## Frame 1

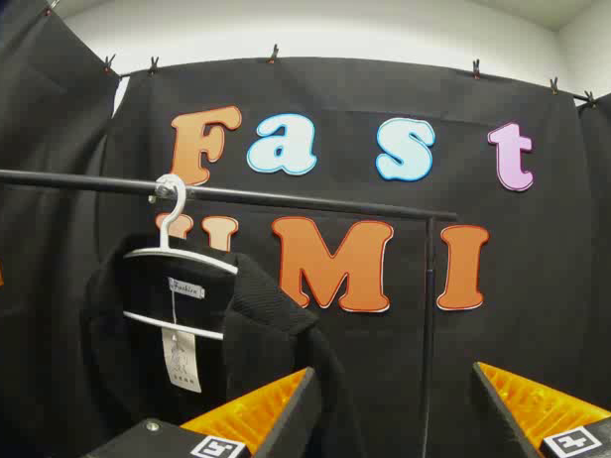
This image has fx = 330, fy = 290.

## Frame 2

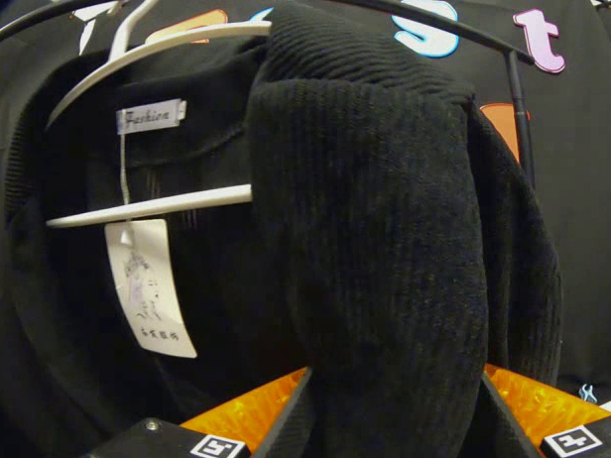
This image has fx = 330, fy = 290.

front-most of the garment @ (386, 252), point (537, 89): the garment @ (386, 252)
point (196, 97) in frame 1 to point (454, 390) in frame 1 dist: 165.0 centimetres
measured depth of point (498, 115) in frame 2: 74.5 centimetres
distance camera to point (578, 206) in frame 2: 74.0 centimetres
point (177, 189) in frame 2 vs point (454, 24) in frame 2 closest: point (177, 189) in frame 2
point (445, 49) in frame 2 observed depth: 72.0 centimetres
